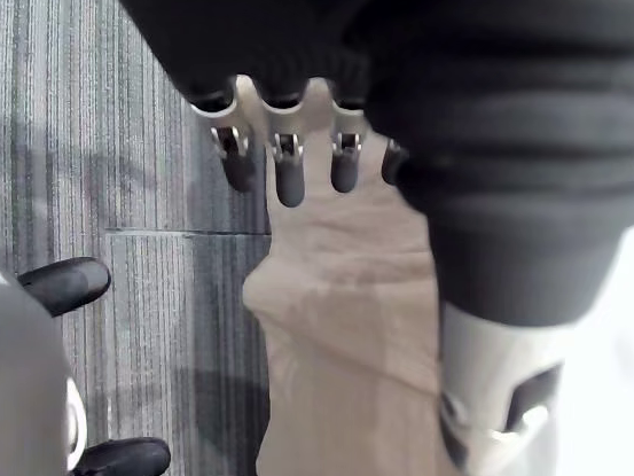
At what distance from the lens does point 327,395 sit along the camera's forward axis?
29.9 cm

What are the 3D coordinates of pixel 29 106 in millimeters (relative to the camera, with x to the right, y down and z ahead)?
(-409, -187, 510)

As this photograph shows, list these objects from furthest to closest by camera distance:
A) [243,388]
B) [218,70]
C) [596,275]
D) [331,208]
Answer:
[243,388], [331,208], [218,70], [596,275]

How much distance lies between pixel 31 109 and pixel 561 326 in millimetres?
667

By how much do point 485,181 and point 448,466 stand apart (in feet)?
0.668

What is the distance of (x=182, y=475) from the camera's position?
0.577 m

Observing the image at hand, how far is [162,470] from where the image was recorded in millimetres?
540

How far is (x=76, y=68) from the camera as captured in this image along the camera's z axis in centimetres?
54.0

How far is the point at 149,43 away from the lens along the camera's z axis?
0.072 metres

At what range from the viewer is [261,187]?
2.223 feet

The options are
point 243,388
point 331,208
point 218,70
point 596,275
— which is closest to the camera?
point 596,275

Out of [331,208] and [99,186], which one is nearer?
[331,208]

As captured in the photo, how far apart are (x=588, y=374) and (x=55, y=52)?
0.711 metres

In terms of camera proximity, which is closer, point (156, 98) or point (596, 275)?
point (596, 275)

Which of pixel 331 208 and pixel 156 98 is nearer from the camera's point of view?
pixel 331 208

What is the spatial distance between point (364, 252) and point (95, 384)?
499 millimetres

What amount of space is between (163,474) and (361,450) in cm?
47.2

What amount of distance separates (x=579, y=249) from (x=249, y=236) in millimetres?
629

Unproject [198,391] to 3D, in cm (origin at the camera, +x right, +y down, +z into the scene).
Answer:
(-20.3, 26.5, 59.8)

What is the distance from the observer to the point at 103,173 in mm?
550

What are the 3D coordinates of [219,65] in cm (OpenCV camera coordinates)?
(-2.1, -3.7, 7.7)

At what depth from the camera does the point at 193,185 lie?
615 millimetres

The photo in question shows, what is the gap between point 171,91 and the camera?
605mm
